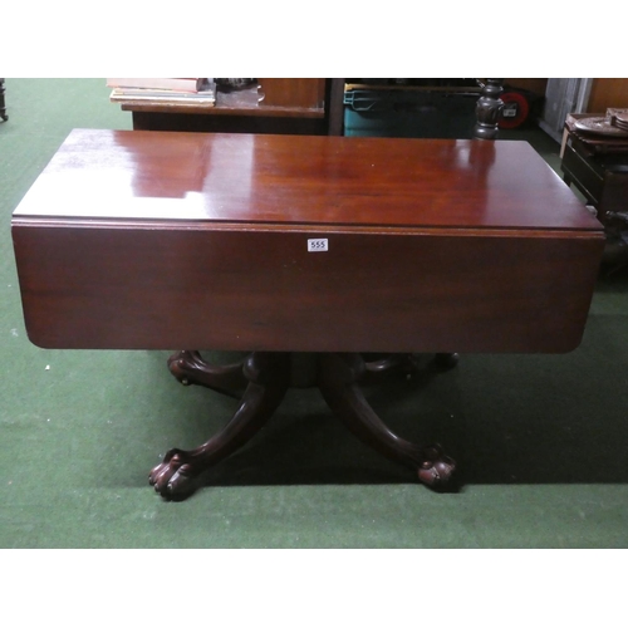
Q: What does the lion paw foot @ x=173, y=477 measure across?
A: 11 cm
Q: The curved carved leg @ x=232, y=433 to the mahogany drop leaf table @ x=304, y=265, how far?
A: 58 cm
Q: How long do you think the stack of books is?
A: 29 cm
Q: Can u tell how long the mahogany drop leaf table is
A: 122 cm
